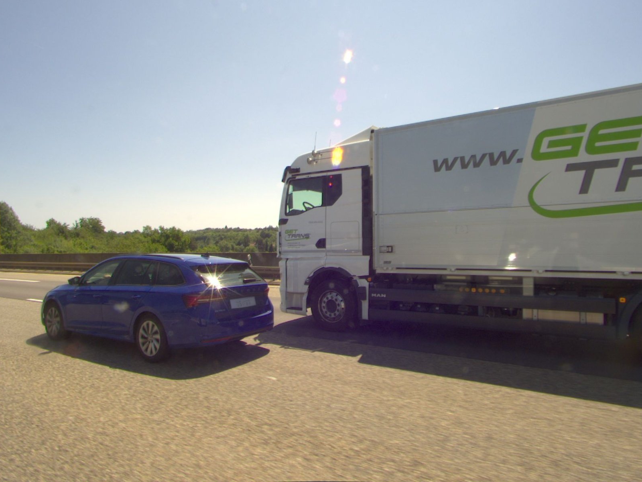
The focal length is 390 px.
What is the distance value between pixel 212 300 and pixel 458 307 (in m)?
4.07

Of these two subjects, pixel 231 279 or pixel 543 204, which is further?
pixel 543 204

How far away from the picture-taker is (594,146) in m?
5.48

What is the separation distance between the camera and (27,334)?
7211 mm

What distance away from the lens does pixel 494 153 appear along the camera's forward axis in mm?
6058

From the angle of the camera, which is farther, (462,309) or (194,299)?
(462,309)

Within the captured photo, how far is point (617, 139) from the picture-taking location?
5.33 m

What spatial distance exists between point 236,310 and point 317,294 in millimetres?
3406

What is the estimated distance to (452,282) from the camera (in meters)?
6.76

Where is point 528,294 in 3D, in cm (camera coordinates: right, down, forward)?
(329, 82, 626)

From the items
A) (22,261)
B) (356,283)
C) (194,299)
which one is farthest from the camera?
(22,261)

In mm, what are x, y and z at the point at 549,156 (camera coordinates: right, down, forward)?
(3305, -1170, 5747)

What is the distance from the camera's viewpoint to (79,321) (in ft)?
20.6

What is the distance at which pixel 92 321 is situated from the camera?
6.10 meters

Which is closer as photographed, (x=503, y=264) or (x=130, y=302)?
(x=130, y=302)

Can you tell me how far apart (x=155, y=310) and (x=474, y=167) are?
204 inches

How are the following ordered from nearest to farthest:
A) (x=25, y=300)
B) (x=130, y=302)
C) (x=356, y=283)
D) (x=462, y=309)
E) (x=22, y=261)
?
(x=130, y=302)
(x=462, y=309)
(x=356, y=283)
(x=25, y=300)
(x=22, y=261)

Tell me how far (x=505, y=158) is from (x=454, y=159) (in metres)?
0.77

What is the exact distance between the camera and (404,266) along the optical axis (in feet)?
22.2

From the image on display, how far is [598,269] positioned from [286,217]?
5405mm

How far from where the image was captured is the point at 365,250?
7231mm

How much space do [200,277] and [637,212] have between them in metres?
5.80

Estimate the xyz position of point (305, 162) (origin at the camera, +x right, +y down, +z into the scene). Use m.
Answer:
(-0.33, -1.55, 8.15)
